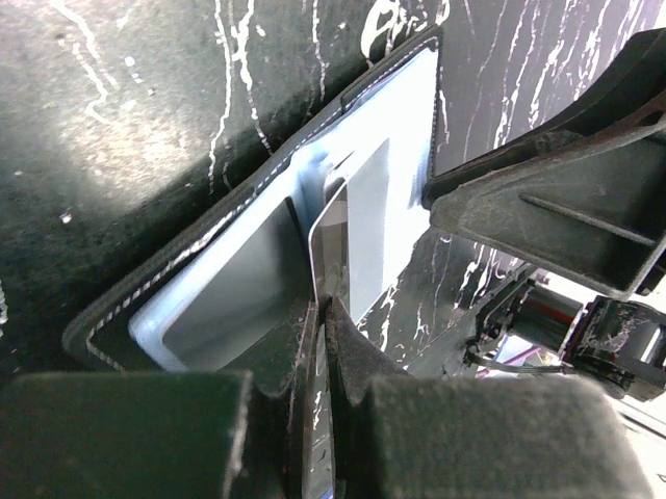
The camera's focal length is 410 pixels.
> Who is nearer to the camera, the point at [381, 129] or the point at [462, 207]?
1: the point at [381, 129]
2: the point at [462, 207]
1: the point at [381, 129]
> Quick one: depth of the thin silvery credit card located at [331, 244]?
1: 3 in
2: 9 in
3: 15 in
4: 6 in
4: 6 in
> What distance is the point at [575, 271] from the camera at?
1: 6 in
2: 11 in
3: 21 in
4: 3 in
1: 6 in
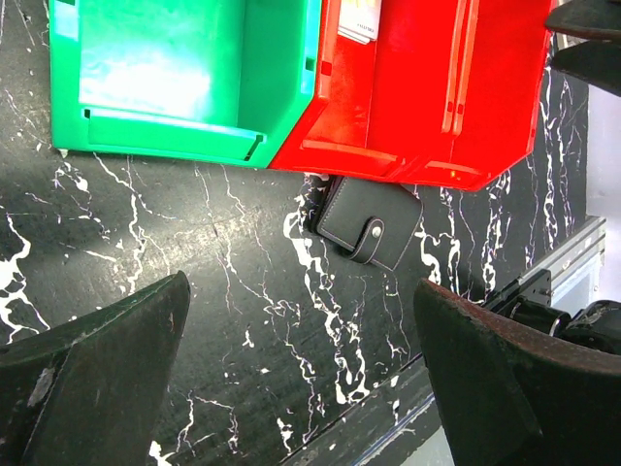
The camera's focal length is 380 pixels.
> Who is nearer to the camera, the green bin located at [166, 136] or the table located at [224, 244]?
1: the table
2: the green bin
2: the green bin
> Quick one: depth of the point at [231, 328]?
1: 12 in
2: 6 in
1: 12 in
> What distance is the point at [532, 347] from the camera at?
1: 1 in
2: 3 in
2: 3 in
